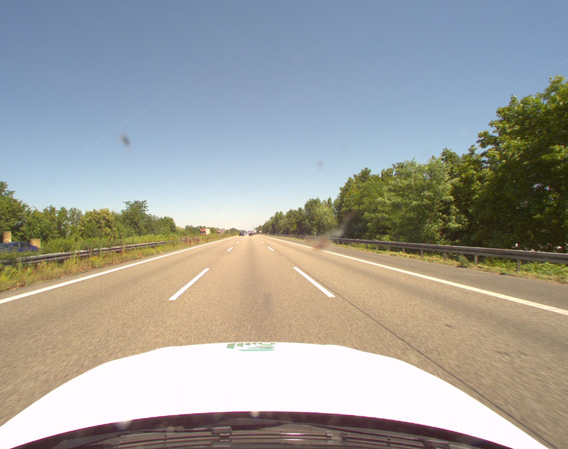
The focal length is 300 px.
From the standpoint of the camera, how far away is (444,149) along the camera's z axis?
26.8 metres

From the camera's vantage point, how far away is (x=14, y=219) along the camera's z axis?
127 feet

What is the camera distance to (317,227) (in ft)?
165

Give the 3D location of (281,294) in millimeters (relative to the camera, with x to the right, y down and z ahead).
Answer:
(-119, 1728, 7516)

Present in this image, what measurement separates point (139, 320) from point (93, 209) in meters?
66.0

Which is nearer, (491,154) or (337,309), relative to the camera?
(337,309)

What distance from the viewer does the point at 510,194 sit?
15.7 meters

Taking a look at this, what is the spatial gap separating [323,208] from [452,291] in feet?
139

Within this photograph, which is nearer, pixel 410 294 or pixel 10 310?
pixel 10 310

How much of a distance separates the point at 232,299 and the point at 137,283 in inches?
153

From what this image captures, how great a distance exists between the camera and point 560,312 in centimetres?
614

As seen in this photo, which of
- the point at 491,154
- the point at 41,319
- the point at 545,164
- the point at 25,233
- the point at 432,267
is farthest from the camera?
the point at 25,233

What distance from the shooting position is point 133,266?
13.4 m

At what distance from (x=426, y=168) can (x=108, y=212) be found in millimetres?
66326

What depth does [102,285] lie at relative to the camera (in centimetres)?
853

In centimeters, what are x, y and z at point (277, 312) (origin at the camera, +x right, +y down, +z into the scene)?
(-17, 165, 567)

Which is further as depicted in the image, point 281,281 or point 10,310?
point 281,281

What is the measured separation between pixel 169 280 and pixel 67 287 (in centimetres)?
296

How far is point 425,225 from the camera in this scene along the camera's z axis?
896 inches

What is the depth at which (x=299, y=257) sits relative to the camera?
1856 centimetres

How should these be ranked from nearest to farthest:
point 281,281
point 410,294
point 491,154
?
point 410,294 < point 281,281 < point 491,154

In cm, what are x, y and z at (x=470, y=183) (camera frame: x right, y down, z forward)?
(1222, -270, 2193)

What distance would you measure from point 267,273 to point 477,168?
18968 mm
